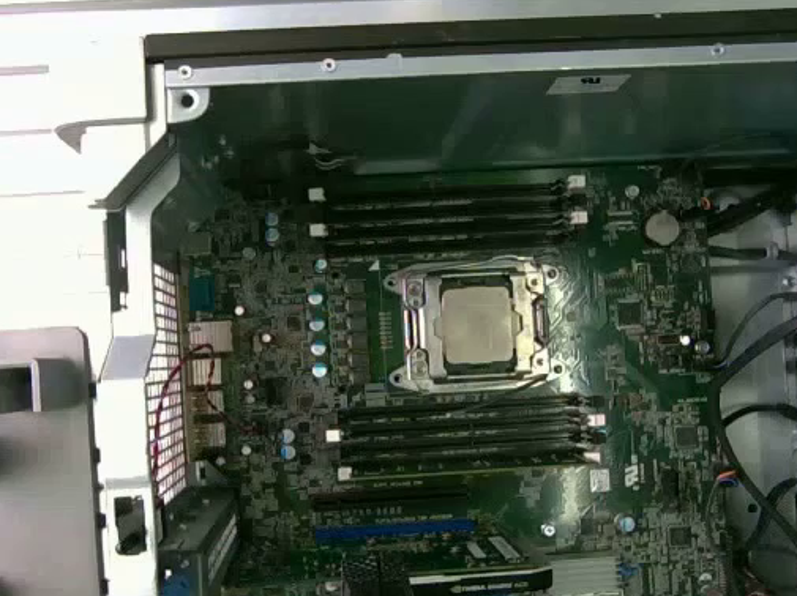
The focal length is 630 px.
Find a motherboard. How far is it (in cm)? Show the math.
Location: (447, 371)
Edge pixels: (190, 441), (701, 417)
Size in pixels = √((701 - 190)² + (441 - 417)²) = 512 px
Physical size ≈ 29.1 cm
Distance = focal length · physical size / size in pixels = 630 · 29.1 / 512 = 35.8 cm
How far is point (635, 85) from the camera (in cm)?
23.4
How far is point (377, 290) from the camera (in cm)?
36.1
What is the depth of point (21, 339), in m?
0.372
